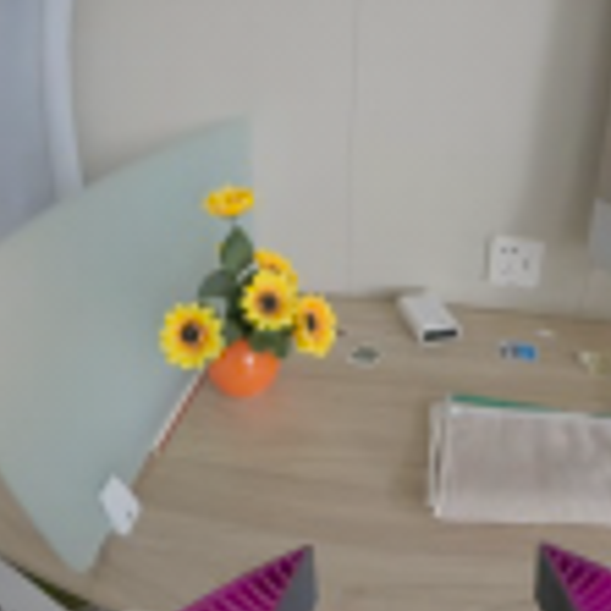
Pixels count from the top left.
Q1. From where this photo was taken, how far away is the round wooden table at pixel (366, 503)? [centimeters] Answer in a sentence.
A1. The camera sees the round wooden table at pixel (366, 503) at a depth of 47.9 cm.

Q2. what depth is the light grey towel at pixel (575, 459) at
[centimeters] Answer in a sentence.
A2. The camera is separated from the light grey towel at pixel (575, 459) by 46.4 cm.

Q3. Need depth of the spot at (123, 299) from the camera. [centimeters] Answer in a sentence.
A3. The spot at (123, 299) has a depth from the camera of 50.0 cm.

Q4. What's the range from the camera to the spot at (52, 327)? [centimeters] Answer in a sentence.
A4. The image puts the spot at (52, 327) at a depth of 39.0 cm.

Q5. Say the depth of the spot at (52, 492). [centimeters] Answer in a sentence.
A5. The spot at (52, 492) is at a depth of 37.4 cm.

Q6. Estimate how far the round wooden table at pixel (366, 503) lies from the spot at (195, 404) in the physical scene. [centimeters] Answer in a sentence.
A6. Between the spot at (195, 404) and the round wooden table at pixel (366, 503), the distance is 28.0 cm.

